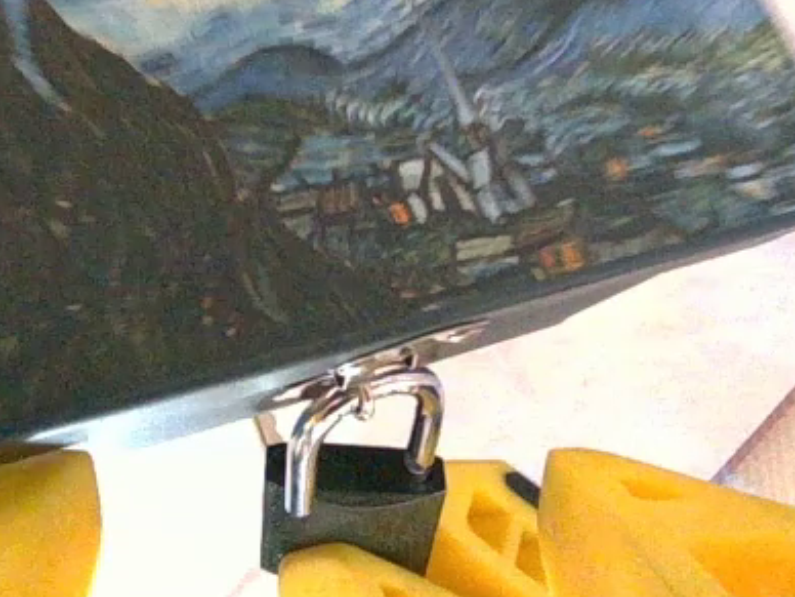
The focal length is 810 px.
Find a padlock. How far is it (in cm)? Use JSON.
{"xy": [369, 497], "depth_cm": 13.6}
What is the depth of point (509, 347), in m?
0.380
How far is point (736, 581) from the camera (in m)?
0.071
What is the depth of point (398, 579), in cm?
14.0
